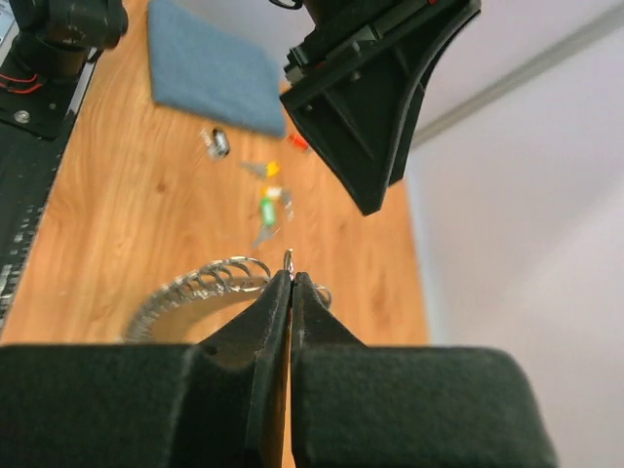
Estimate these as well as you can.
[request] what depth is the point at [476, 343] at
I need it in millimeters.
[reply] 741 millimeters
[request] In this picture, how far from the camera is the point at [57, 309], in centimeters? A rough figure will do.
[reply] 37 centimeters
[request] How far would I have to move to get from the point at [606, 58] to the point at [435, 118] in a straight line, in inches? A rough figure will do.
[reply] 14 inches
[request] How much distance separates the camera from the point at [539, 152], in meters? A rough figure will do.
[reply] 0.76 meters
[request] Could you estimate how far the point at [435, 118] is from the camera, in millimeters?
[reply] 955 millimeters
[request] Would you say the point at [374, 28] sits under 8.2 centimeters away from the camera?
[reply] no
